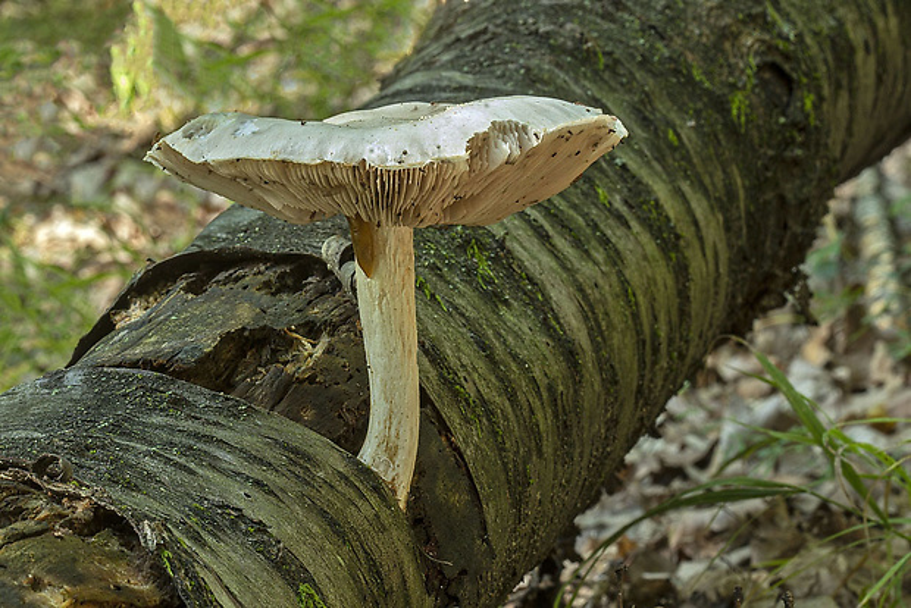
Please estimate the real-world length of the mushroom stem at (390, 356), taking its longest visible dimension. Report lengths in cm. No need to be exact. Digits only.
6
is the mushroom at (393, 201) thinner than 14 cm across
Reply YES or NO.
YES
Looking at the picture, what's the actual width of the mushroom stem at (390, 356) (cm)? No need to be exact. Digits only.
1
